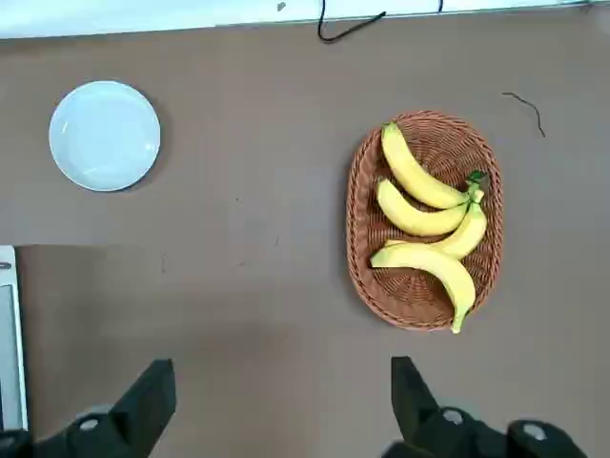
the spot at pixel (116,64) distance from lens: 23.6 in.
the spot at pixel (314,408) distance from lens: 23.6 in.
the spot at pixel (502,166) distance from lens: 23.9 in.
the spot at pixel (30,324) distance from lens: 24.0 in.
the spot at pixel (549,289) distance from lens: 23.8 in.
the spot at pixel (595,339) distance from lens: 23.9 in.
